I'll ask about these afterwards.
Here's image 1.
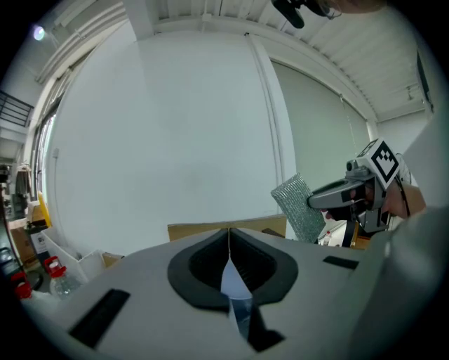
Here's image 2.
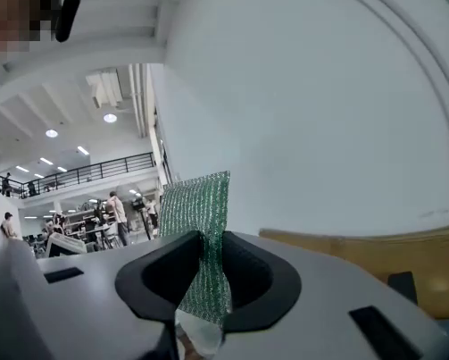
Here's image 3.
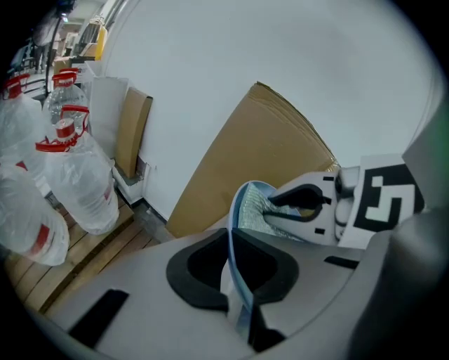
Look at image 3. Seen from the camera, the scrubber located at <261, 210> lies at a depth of 15.9 cm.
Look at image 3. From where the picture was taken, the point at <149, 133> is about 40.8 cm away.
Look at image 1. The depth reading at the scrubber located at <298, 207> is 17.1 cm.
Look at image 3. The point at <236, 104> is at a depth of 26.6 cm.
